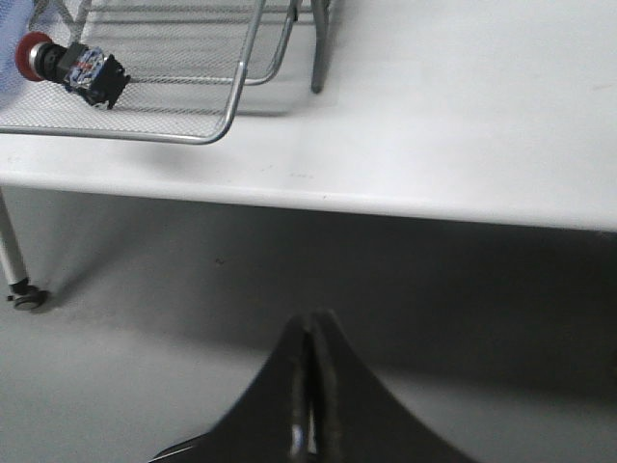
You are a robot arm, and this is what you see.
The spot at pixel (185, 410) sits 1.118 meters from the camera.
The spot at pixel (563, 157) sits 0.380 meters from the camera.
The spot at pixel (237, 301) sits 1.194 meters from the camera.
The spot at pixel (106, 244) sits 1.343 meters from the camera.
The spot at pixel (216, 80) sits 0.431 meters from the camera.
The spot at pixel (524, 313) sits 1.034 meters from the camera.
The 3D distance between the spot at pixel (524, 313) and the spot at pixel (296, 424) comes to 1.090 meters.
